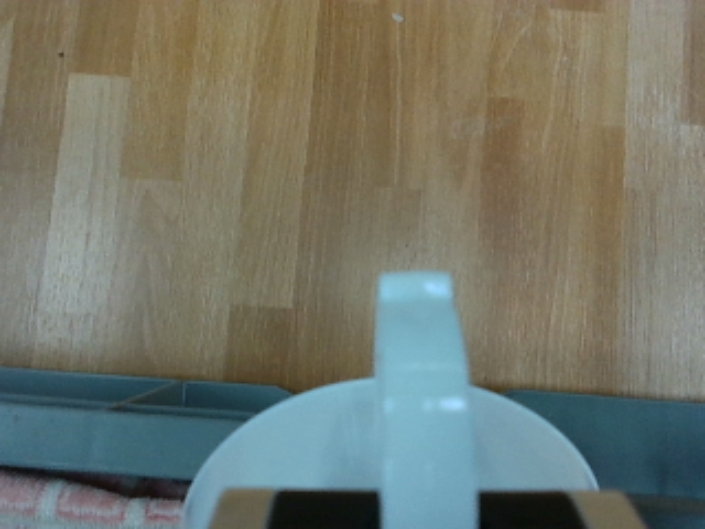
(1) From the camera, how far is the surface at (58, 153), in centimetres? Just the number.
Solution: 30.0
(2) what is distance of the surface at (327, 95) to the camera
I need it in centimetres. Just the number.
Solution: 31.0
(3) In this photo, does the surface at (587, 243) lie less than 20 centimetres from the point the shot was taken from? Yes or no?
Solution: No.
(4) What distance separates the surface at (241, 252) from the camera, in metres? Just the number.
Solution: 0.300
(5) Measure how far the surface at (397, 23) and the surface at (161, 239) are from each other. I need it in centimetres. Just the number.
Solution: 14.7
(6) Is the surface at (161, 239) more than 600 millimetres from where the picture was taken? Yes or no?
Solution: No.
